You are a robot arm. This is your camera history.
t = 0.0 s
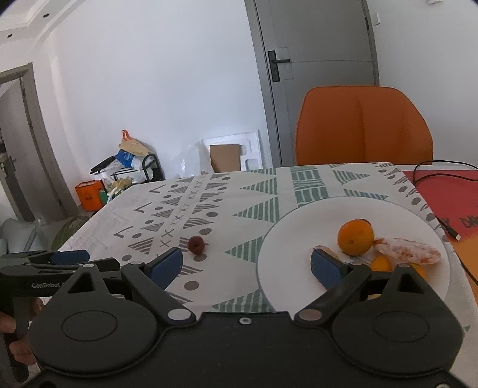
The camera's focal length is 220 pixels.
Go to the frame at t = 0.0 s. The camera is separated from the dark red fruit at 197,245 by 28.9 cm.
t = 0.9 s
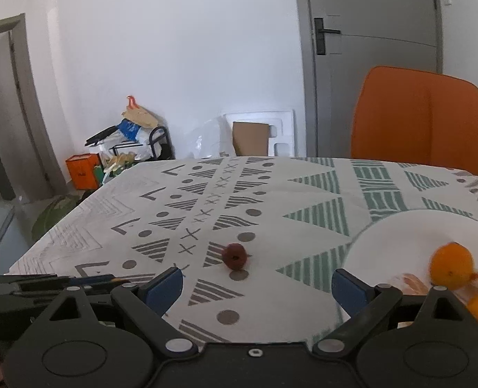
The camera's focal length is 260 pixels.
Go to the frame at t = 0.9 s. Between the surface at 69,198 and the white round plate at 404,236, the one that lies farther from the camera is the surface at 69,198.
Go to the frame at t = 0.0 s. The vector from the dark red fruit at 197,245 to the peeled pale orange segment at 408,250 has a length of 25.1 cm.
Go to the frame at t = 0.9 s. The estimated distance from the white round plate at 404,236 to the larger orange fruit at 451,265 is 5.7 cm.
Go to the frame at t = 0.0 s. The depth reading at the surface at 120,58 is 144.0 cm.
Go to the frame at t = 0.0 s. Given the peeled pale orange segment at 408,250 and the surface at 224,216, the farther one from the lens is the surface at 224,216.
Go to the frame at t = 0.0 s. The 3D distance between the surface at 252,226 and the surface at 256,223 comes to 1.0 cm.
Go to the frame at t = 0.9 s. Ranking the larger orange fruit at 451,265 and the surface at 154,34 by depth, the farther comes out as the surface at 154,34.
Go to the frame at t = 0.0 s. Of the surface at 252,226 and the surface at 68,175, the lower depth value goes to the surface at 252,226.
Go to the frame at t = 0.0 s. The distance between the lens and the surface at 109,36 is 133.1 cm.
